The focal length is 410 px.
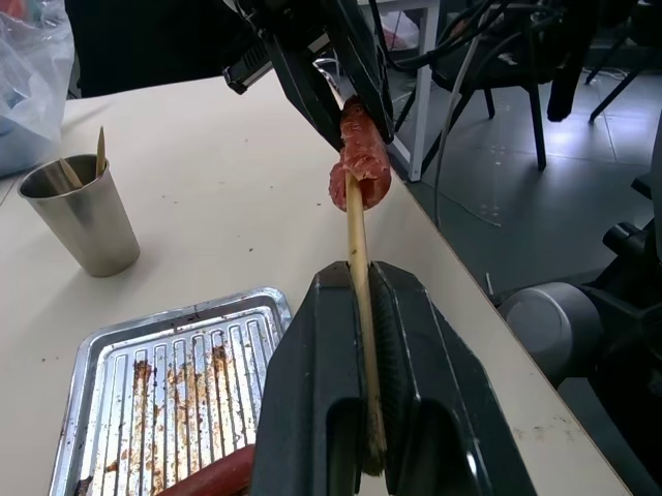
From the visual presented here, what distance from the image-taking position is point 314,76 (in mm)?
193

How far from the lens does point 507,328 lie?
0.26 m

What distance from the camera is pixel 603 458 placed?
203 mm

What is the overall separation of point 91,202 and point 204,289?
0.338 ft

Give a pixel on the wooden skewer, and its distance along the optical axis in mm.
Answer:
(357,242), 103 mm

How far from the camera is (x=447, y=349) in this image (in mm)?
66

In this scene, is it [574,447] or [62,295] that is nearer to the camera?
[574,447]

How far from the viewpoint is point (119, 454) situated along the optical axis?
8.78 inches

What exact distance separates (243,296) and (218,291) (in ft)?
0.10

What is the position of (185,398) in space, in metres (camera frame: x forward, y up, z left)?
(0.243, -0.087, 0.082)

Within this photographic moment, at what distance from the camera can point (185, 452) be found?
0.22m

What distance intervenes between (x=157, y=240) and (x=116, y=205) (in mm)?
57

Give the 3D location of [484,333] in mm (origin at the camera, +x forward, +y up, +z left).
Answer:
(263, -53, -103)

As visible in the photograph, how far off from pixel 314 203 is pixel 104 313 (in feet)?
0.64

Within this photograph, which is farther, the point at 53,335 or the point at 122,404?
the point at 53,335

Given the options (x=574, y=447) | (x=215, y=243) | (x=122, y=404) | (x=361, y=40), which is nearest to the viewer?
(x=361, y=40)

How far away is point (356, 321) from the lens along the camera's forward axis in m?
0.07

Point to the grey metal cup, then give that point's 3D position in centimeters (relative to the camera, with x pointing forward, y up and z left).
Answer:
(81, 211), at (30.0, 2.9, 17.6)

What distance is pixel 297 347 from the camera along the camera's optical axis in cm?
6.8
